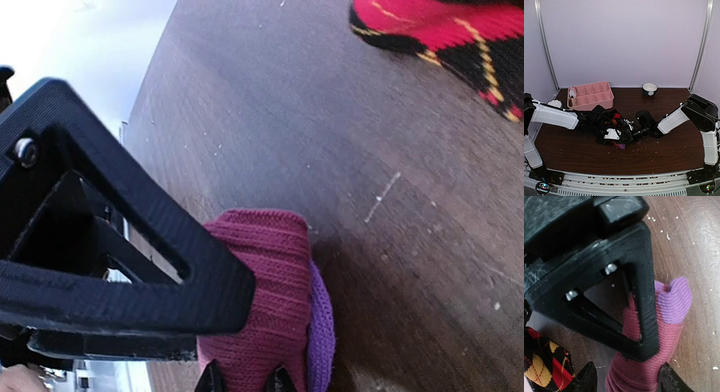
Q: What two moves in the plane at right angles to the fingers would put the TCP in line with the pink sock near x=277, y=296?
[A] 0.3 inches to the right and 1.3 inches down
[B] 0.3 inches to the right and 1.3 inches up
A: [B]
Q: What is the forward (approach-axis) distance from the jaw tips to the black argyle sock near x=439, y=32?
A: 0.4 inches
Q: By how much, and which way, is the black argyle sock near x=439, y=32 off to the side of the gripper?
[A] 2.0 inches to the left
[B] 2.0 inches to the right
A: [B]
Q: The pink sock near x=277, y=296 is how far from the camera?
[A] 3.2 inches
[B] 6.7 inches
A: [A]
